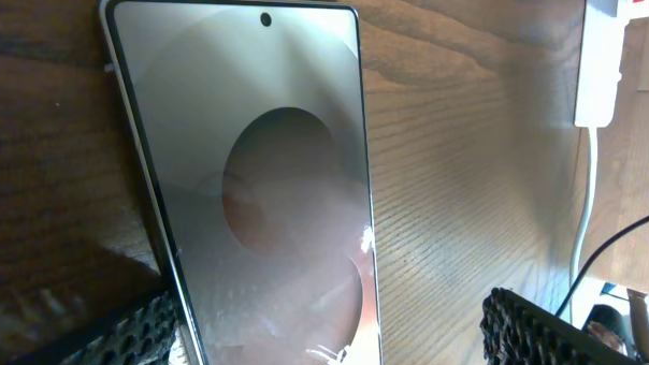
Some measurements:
Q1. Is pixel (x=294, y=285) nearer the camera than pixel (x=195, y=192) is? Reply YES or NO.
A1. NO

Q2. From the camera's point of view, is pixel (x=132, y=48) or pixel (x=219, y=276) farther away?
A2. I'd go with pixel (x=219, y=276).

Q3. Depth-wise, pixel (x=12, y=117) or pixel (x=138, y=277): which comes first?
A3. The closer one is pixel (x=12, y=117).

